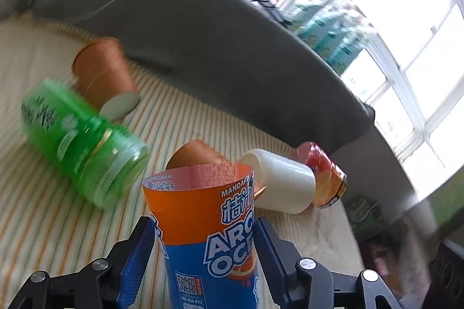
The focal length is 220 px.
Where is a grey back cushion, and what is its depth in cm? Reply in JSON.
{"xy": [207, 41], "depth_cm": 35.5}
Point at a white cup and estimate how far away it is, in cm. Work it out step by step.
Pixel: (290, 182)
Edge pixels: (263, 208), (282, 156)
Size in the image = √((282 - 263)² + (208 - 156)²) = 55 px
Physical size ≈ 6.5 cm
Depth = focal length · physical size / size in the image = 220 · 6.5 / 55 = 26.0 cm
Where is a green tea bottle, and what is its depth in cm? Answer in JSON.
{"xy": [98, 154], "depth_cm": 13.9}
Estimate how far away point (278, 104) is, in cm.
43.9
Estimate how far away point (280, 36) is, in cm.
34.4
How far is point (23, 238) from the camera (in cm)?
11.8
